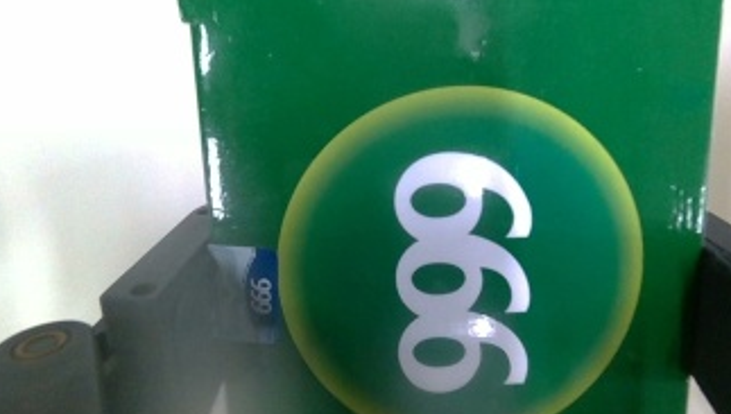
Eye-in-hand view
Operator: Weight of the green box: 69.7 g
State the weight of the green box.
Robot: The green box weighs 69.7 g.
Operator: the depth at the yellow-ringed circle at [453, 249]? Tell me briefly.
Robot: Roughly 73 mm.
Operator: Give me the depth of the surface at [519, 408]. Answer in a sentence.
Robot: The depth is 78 mm.
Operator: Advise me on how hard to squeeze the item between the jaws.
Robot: Use a light, even grip, since it looks like a thin carton that could crush or dent.
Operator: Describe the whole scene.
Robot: A glossy green box fills most of the view, with dark gripper parts on both sides of it. Its face has a circle with a yellowish rim and large white numerals, plus a small blue and white patch near the left edge. The background is pale and plain.
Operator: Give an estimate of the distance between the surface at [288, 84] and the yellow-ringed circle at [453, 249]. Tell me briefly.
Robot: 34 mm or so.
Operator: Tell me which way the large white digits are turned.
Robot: The large white digits are turned on their side, running vertically down the picture.
